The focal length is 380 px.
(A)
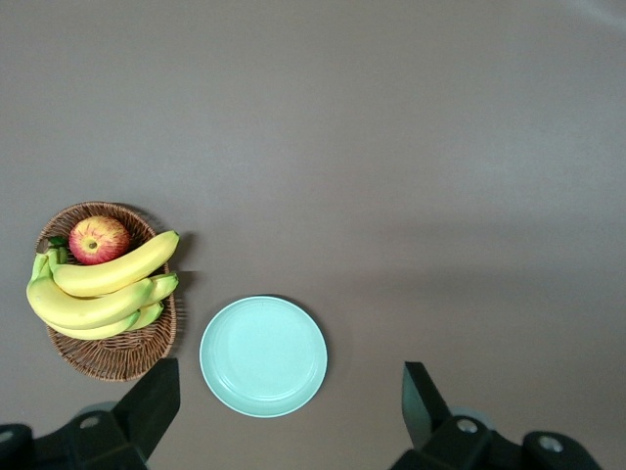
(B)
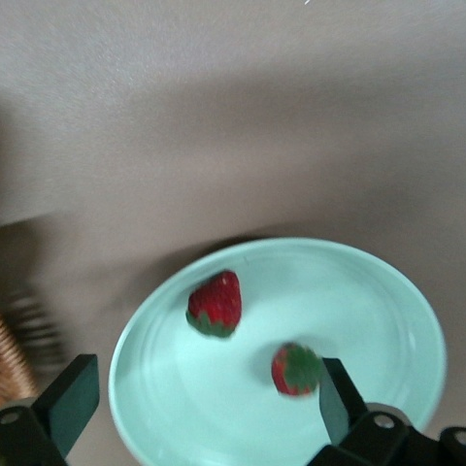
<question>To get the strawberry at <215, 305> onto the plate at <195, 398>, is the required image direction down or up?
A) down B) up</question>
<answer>A</answer>
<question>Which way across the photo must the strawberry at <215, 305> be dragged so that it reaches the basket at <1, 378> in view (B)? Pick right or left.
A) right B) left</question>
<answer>B</answer>
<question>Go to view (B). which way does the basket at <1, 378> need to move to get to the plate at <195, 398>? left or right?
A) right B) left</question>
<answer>A</answer>
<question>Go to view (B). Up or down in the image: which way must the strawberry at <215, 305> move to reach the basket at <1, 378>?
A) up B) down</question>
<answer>B</answer>
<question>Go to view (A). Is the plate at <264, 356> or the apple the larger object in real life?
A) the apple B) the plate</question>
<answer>B</answer>
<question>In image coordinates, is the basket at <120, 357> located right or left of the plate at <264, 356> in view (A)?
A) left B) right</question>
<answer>A</answer>
